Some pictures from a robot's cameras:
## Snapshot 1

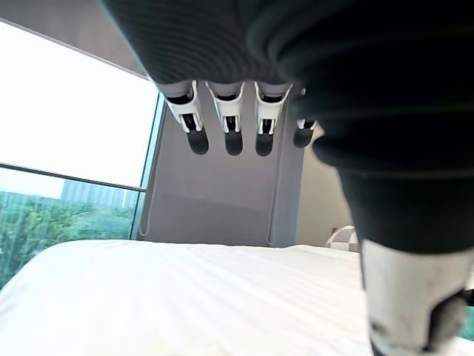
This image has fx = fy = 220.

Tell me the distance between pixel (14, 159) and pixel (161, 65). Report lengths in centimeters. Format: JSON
{"value_cm": 162.7}

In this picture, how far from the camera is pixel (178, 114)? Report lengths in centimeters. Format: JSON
{"value_cm": 13.6}

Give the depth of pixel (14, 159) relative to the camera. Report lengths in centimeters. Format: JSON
{"value_cm": 118.5}

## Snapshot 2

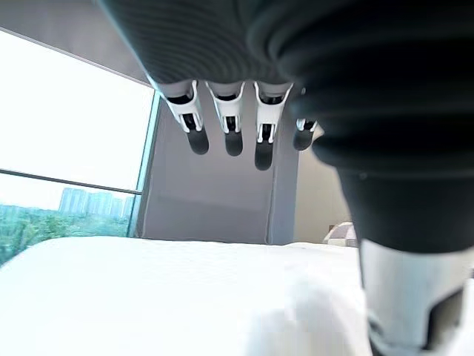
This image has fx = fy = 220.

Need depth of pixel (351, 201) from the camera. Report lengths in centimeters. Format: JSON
{"value_cm": 6.7}

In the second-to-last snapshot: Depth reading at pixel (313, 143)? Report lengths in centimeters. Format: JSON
{"value_cm": 6.9}

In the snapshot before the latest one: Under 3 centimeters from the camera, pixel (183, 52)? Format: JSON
{"value": false}

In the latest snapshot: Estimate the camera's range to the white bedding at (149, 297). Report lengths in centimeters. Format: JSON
{"value_cm": 14.8}

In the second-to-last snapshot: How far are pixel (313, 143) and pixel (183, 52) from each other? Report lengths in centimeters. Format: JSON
{"value_cm": 5.1}

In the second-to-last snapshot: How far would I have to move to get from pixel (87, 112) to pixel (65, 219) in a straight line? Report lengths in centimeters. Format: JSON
{"value_cm": 64.0}

